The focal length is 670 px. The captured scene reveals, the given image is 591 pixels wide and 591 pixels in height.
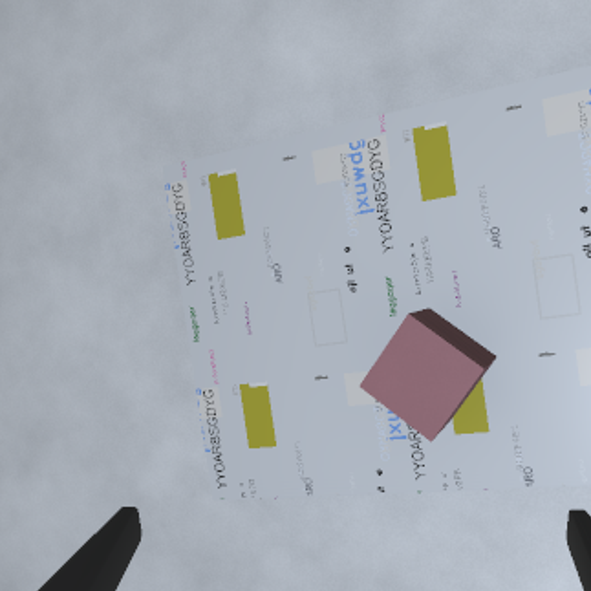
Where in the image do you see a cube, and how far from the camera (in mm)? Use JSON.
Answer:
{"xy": [427, 372], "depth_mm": 195}

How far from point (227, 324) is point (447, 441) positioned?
0.092 meters

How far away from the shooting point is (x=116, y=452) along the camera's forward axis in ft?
1.056

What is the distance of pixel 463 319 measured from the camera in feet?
0.711

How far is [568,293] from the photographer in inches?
7.97

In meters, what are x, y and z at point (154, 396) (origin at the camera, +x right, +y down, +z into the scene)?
(-0.063, 0.046, 0.311)

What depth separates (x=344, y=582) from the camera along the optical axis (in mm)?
276

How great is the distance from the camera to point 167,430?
1.015 ft

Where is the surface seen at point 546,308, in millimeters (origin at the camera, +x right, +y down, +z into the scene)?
(80, 4, 206)

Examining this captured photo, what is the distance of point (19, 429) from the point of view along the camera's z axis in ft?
1.135

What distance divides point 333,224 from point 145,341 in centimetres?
12.1

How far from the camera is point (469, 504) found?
9.95 inches

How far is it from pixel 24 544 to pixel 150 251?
0.166m

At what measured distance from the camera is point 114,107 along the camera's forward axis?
313 mm
